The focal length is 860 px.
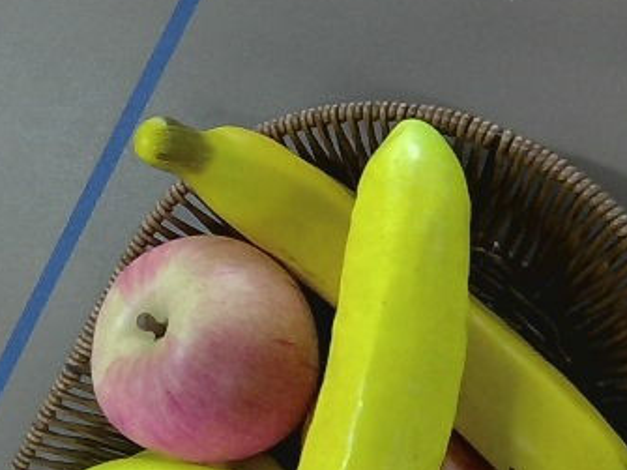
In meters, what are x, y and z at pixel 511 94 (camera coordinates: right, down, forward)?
(0.077, -0.055, 0.347)

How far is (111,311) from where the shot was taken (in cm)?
31.4

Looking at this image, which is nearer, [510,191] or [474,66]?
[510,191]

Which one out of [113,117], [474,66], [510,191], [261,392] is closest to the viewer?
[261,392]

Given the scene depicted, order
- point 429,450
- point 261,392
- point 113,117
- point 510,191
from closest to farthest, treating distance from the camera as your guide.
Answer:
point 429,450 < point 261,392 < point 510,191 < point 113,117

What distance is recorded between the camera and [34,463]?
361mm

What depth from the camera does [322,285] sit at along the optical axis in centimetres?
31.3

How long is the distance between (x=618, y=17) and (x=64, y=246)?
0.264 meters

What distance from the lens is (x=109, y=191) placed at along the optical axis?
0.408 metres

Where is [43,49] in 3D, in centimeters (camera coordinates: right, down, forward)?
(-13.8, -9.5, 43.1)

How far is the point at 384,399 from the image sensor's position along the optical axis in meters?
0.252

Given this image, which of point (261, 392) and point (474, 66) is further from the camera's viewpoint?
point (474, 66)

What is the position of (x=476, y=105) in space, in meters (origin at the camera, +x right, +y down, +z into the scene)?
(0.064, -0.052, 0.350)

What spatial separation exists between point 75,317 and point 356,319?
0.191 meters

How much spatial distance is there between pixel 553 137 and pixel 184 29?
0.175m

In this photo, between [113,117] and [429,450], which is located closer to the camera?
[429,450]

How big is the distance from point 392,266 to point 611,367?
9.5 centimetres

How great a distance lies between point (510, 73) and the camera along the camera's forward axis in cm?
34.7

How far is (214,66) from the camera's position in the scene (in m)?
0.394

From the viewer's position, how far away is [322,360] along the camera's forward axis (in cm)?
32.1

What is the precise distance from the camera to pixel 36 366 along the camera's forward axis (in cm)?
41.2

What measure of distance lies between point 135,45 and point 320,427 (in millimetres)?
229

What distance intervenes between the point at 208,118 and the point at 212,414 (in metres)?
0.155
